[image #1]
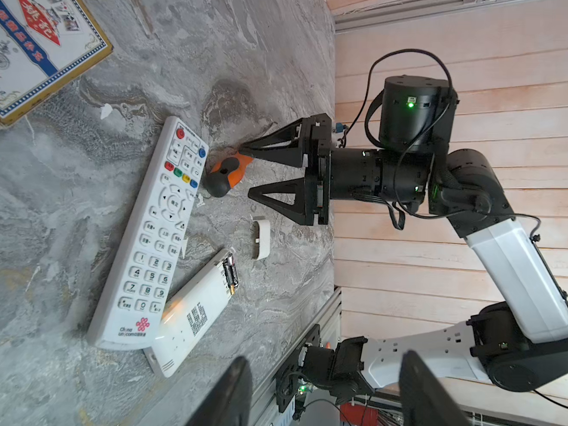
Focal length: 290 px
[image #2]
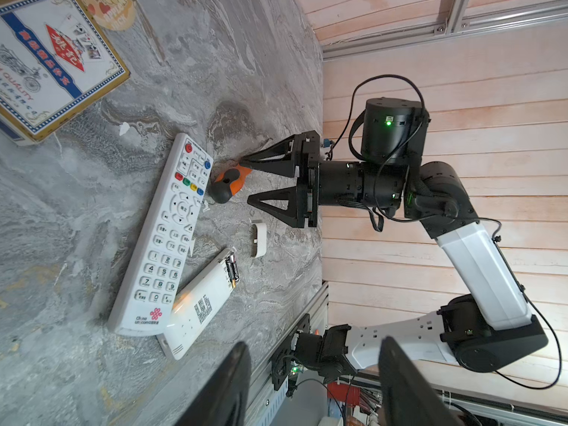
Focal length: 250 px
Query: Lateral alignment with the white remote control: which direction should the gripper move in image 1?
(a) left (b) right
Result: a
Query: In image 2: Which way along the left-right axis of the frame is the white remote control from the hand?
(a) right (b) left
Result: b
